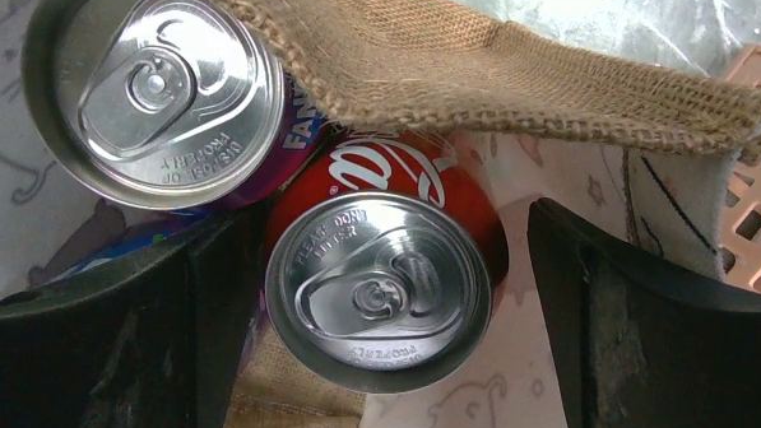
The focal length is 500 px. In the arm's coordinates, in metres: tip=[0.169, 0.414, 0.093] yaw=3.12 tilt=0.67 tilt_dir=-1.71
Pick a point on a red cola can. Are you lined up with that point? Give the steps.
Red cola can: pixel (386, 273)
Where the gripper would land if lowered vertically: (407, 201)
Gap right in the picture ≈ -0.007 m
Gap up in the picture ≈ -0.002 m
Picture right, in the arm's axes = (cos(yaw), sin(yaw)) = (cos(3.12), sin(3.12)) = (-1.000, 0.022)
Picture up, in the arm's axes = (-sin(yaw), cos(yaw)) = (-0.022, -1.000)
Move = gap right * picture right + gap up * picture up = -0.007 * (-1.000, 0.022) + (-0.002) * (-0.022, -1.000) = (0.007, 0.002) m
New position = tip + move = (0.169, 0.414) + (0.007, 0.002) = (0.176, 0.416) m
Length of the move = sqrt(0.007^2 + 0.002^2) = 0.007 m
Lined up (within 0.02 m)? 0.007 < 0.02, so yes
